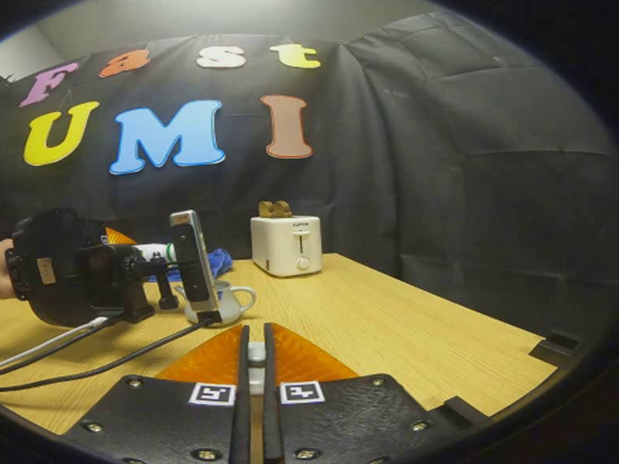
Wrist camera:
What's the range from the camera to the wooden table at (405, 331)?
11.2 in
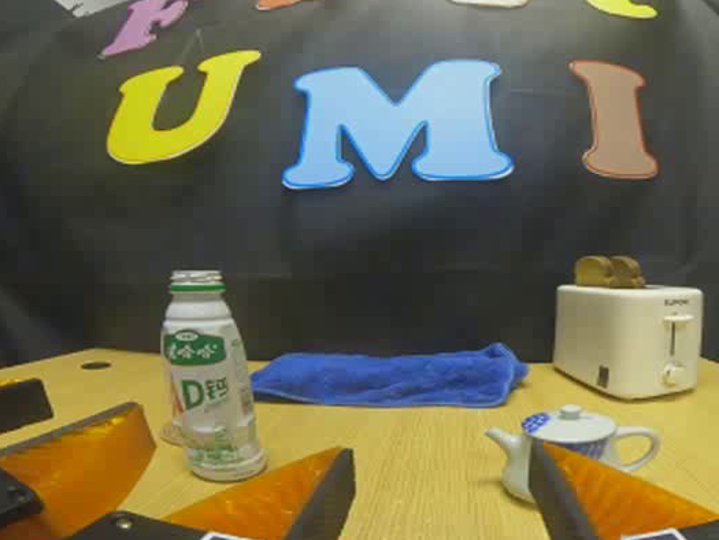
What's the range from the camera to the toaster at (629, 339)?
16.5 in
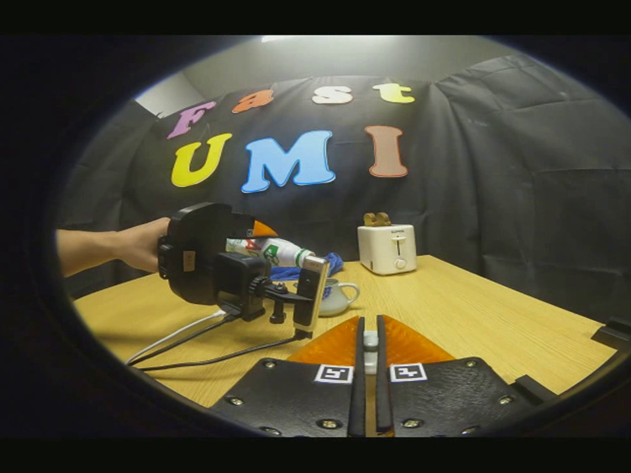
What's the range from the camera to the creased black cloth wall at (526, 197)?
16.3 in
